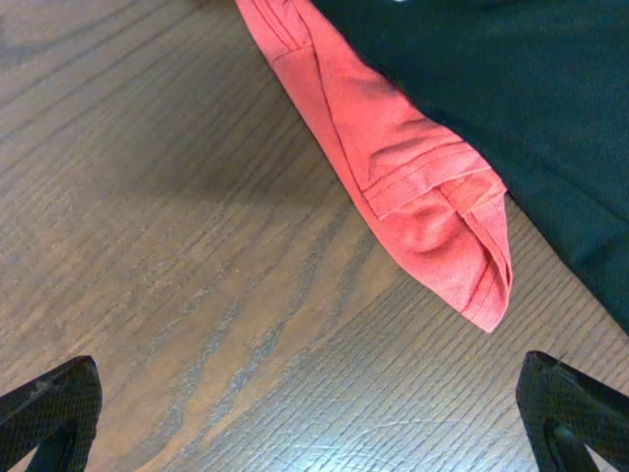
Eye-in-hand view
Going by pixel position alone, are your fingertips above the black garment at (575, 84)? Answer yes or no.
No.
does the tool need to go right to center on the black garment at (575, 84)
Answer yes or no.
Yes.
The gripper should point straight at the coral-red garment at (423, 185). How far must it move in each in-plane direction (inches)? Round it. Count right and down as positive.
[+2, +0]
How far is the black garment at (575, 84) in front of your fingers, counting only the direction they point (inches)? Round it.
7
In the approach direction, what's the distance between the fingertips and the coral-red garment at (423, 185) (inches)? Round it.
5
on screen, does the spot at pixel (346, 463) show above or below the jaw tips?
Below.
